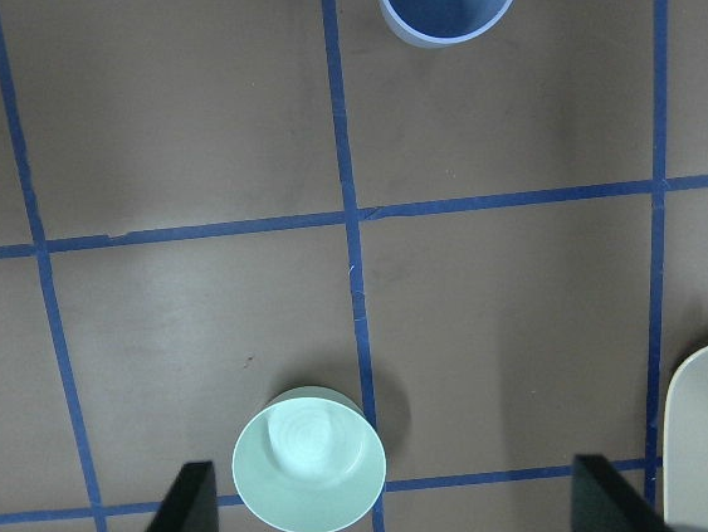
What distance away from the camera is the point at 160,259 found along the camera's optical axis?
45.8 centimetres

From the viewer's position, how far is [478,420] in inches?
19.39

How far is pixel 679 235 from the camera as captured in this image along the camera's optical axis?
45.6cm

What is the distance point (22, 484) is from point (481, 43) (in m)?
0.524

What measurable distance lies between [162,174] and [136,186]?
0.023 metres

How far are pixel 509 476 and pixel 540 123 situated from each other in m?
0.294

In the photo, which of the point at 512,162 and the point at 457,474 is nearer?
the point at 512,162

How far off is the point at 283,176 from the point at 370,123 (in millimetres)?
76

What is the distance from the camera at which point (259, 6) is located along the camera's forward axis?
41.4 centimetres

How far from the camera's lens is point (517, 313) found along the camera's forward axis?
0.470 metres

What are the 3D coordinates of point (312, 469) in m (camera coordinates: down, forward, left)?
(0.174, 0.501, 0.035)

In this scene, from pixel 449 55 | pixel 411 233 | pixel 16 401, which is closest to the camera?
pixel 449 55

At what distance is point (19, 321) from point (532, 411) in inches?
16.81

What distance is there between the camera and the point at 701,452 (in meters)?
0.494

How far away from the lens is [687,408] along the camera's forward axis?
0.485 meters

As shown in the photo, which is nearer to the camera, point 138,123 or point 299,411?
point 138,123

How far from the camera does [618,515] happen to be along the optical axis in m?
0.121

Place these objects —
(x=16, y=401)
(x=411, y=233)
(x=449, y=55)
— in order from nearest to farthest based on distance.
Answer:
1. (x=449, y=55)
2. (x=411, y=233)
3. (x=16, y=401)

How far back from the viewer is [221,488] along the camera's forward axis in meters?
0.507

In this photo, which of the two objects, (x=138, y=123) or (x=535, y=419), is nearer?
(x=138, y=123)

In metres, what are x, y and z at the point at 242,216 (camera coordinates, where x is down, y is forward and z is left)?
(-0.038, 0.450, 0.086)

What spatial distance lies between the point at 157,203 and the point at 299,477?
257 millimetres

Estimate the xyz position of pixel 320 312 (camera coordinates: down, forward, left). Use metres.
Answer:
(0.037, 0.469, 0.027)
